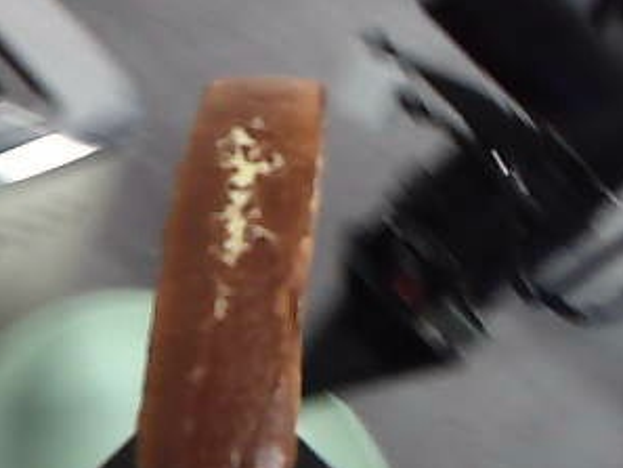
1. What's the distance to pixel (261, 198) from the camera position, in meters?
0.103
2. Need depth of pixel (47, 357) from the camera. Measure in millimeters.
410
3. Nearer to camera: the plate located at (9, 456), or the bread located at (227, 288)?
bread
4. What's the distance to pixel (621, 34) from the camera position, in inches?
13.9
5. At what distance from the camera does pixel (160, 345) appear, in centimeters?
9.8
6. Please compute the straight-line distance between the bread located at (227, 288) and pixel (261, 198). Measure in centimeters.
1.1
